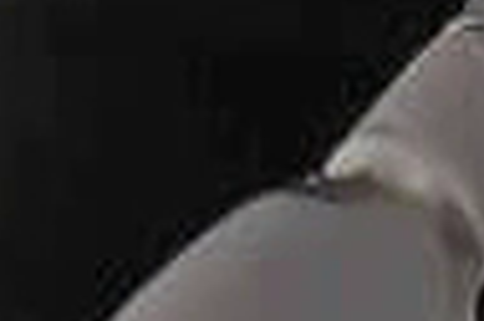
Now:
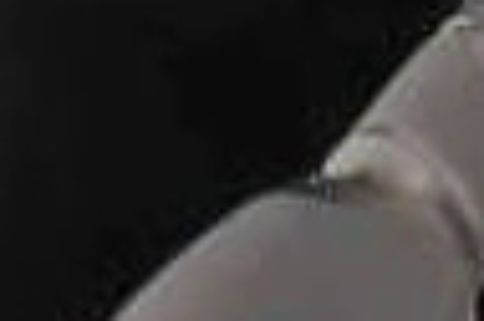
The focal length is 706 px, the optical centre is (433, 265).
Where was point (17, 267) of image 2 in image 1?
[56, 288]
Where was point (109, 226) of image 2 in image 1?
[148, 245]
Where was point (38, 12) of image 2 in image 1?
[69, 34]
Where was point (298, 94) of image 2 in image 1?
[335, 107]
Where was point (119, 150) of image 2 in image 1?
[156, 169]
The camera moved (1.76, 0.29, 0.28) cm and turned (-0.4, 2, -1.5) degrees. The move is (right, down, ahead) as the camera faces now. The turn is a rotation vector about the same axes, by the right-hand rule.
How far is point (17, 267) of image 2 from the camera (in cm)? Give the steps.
Match in image 1: (56, 288)
Lens distortion: too large to triangulate
Depth: about 82.7 cm
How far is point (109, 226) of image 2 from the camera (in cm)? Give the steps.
Match in image 1: (148, 245)
Lens distortion: too large to triangulate
Depth: about 80.3 cm
